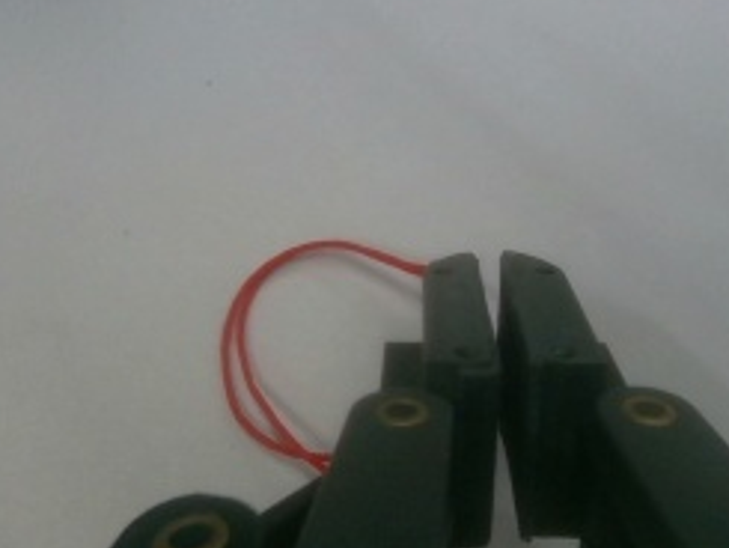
Q1. Give me the depth of the point at (218, 34).
A1. 17.4 cm

Q2. Please determine how far apart the point at (218, 34) and the point at (287, 224) are.
A2. 6.5 cm

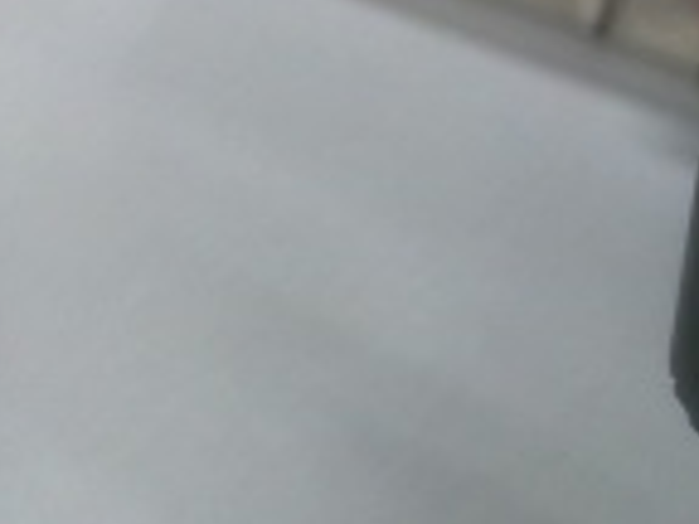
Q3. Give me the depth of the point at (546, 94).
A3. 18.6 cm

Q4. Please determine how far apart the point at (584, 99) and the point at (419, 201) are.
A4. 3.5 cm

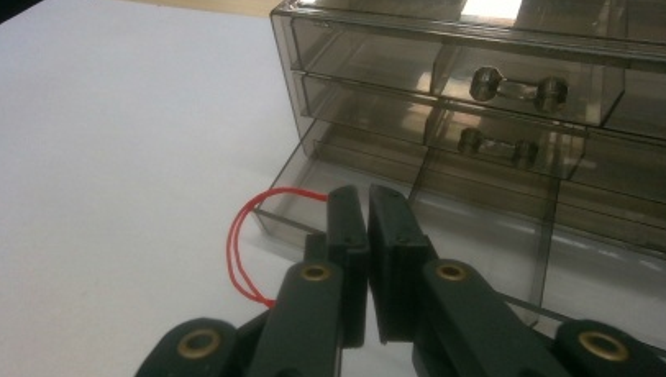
Q5. Give me the depth of the point at (109, 346).
A5. 18.7 cm

Q6. Please determine how far apart the point at (332, 69) and the point at (118, 190) are.
A6. 18.1 cm

